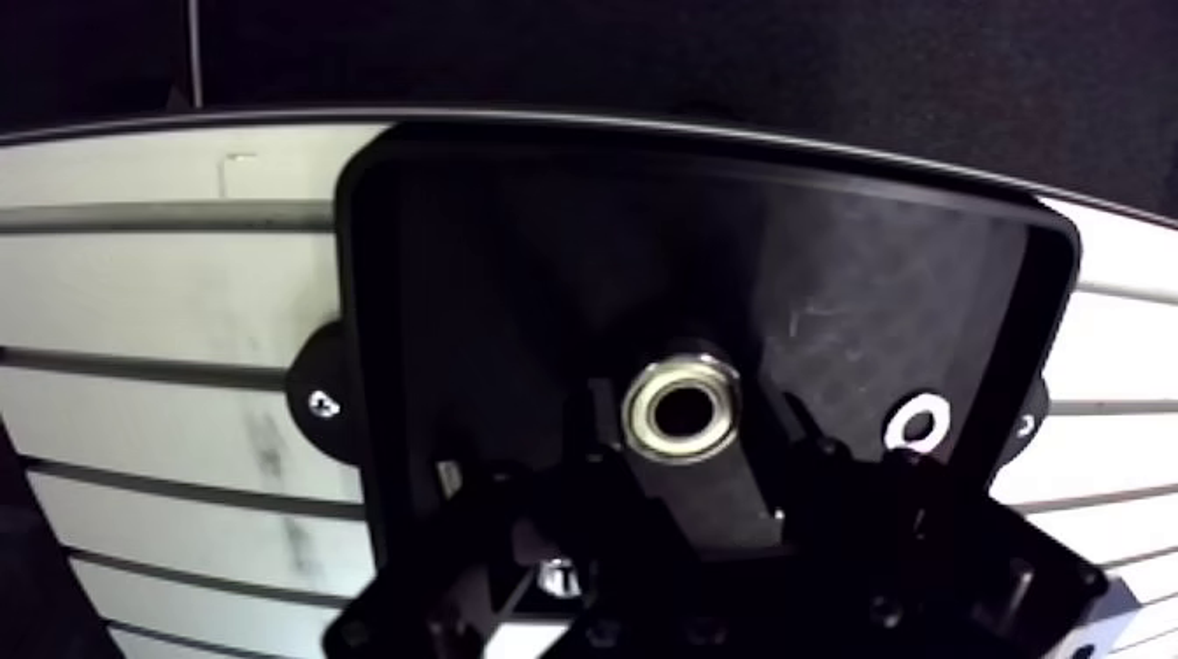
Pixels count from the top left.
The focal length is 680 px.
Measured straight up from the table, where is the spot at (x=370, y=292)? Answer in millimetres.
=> 17
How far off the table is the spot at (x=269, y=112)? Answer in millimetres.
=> 0
